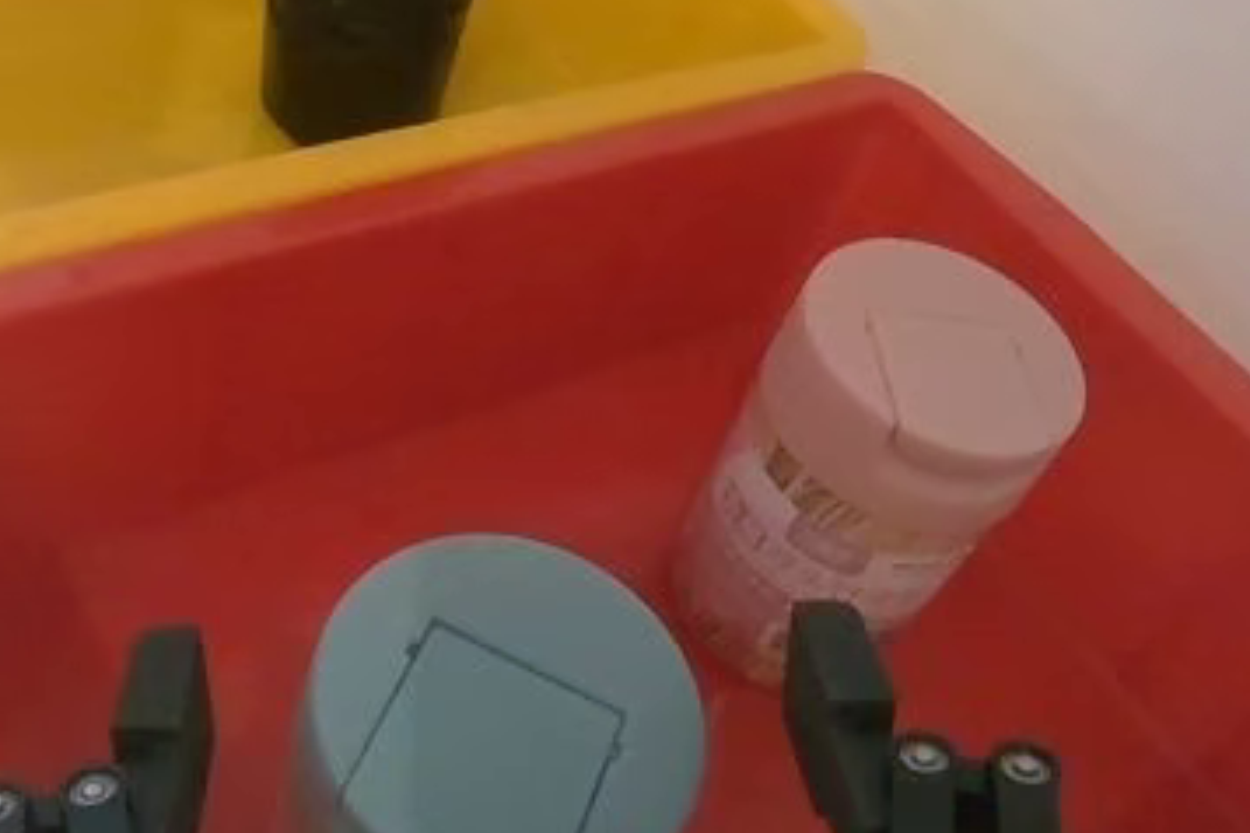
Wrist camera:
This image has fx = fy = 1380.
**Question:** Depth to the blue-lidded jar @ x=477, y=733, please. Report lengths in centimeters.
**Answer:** Approximately 16.1 cm.

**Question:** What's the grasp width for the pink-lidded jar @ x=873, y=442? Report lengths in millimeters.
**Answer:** Approximately 46 mm.

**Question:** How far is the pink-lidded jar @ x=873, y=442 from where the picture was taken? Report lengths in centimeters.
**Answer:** Approximately 21.5 cm.

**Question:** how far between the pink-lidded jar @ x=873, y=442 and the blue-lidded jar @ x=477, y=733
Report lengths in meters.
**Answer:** Approximately 0.088 m.

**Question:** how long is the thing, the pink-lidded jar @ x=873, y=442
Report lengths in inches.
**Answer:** Approximately 3.3 in.

